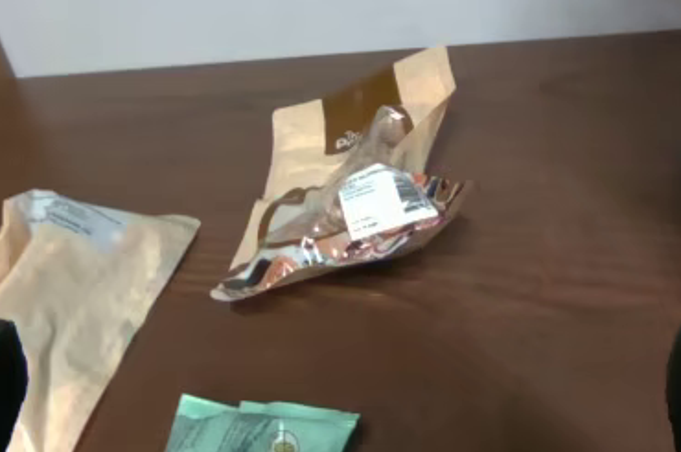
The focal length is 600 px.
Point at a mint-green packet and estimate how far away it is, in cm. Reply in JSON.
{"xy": [277, 438], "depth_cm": 23.3}
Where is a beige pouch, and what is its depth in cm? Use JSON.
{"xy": [69, 274], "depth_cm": 34.8}
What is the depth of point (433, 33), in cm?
61.3
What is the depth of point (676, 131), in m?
0.422
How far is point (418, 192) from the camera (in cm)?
33.3
